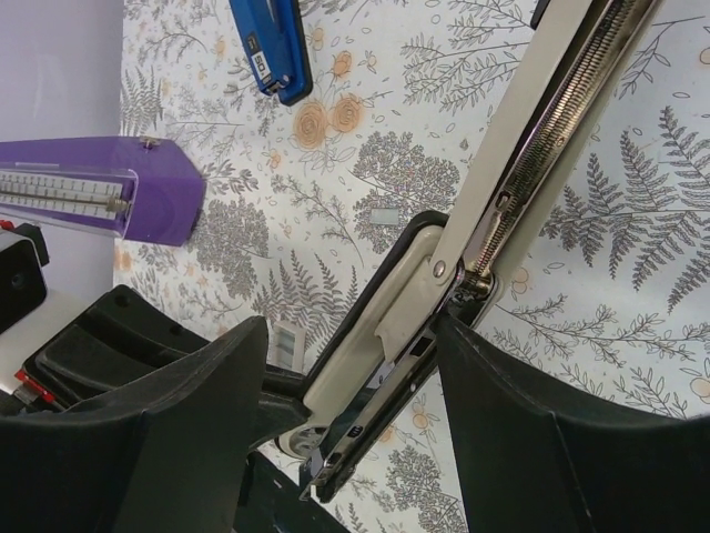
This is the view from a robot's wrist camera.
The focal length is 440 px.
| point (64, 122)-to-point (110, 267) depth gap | 10.0 cm |
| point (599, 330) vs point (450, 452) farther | Point (450, 452) |
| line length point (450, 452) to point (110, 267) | 60.2 cm |
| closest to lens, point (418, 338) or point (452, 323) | Point (452, 323) |
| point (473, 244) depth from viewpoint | 13.7 cm |
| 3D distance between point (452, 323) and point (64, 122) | 65.2 cm |
